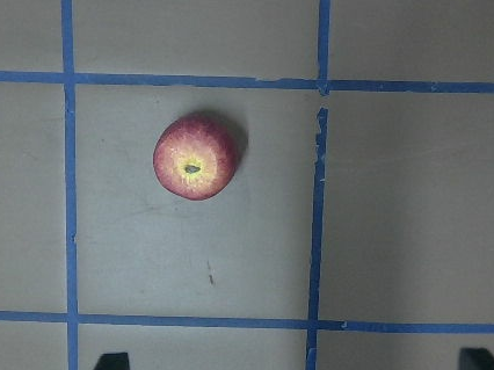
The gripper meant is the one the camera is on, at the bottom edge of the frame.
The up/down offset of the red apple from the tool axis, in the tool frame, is 4 cm up.
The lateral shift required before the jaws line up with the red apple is 6 cm left.
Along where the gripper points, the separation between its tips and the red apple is 30 cm.
